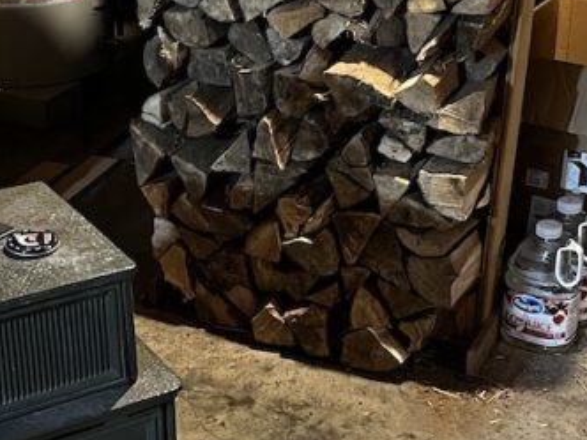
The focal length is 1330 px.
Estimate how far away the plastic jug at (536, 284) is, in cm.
278.5
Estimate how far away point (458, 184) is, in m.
2.490
